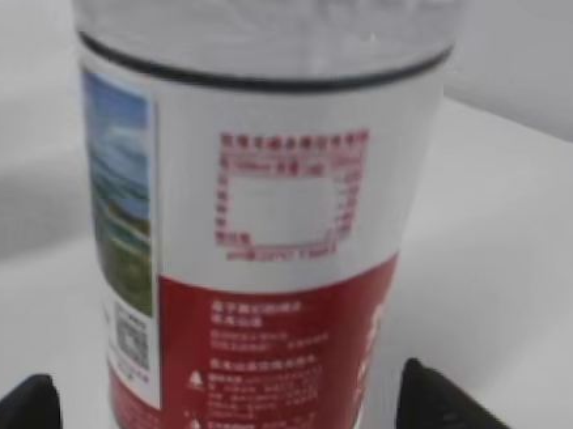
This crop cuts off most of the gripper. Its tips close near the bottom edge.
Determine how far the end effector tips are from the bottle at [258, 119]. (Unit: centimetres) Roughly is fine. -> 6
